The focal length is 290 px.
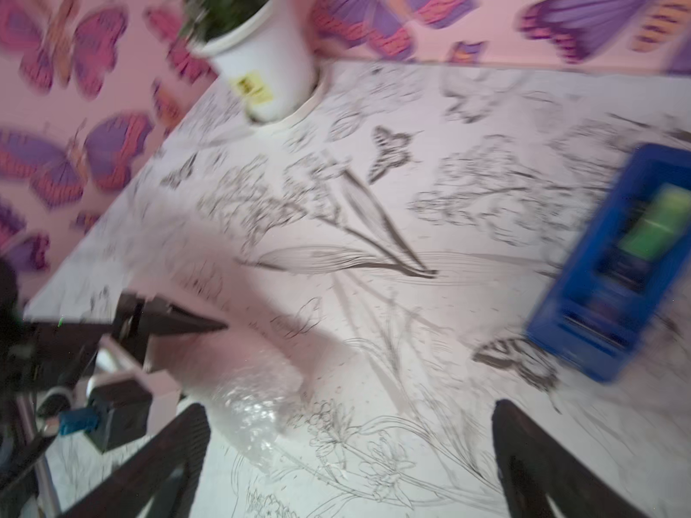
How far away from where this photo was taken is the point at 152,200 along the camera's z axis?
0.57m

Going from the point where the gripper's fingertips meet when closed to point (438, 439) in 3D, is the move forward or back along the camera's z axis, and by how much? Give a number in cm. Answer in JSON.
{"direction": "forward", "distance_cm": 14.2}

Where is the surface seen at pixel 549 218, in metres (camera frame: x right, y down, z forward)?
(0.196, -0.036, 0.275)

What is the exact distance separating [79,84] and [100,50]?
2.97 inches

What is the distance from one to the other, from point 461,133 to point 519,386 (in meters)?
0.27

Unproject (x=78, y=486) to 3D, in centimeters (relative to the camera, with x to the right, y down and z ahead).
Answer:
(-31.8, 25.4, 35.5)

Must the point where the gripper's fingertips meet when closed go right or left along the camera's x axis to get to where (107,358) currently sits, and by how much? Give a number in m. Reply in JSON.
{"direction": "left", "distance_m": 0.184}

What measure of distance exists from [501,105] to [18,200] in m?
0.83

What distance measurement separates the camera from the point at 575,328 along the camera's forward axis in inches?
7.23

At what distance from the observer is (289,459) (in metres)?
0.28

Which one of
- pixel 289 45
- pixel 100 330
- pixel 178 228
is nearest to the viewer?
pixel 100 330

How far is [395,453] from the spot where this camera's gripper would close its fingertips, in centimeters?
18.6

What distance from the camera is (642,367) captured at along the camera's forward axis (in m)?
0.21

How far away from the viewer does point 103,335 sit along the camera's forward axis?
24.3cm

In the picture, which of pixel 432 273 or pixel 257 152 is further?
pixel 257 152

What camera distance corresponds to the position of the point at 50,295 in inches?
22.18

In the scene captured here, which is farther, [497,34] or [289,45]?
[289,45]

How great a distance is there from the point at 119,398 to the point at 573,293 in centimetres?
31.2

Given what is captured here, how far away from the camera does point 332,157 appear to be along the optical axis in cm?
42.4

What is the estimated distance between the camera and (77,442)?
1.260 ft

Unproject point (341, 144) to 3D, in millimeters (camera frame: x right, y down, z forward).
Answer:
(-6, -158, 428)

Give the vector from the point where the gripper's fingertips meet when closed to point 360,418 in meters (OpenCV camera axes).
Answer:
(0.012, 0.087, 0.171)

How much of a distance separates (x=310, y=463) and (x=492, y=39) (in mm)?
514

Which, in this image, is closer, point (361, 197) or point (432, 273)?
point (432, 273)

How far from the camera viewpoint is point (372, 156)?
0.39 metres

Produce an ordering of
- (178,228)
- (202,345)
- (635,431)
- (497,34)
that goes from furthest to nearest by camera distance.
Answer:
1. (178,228)
2. (497,34)
3. (202,345)
4. (635,431)

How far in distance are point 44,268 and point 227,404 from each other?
0.64 meters
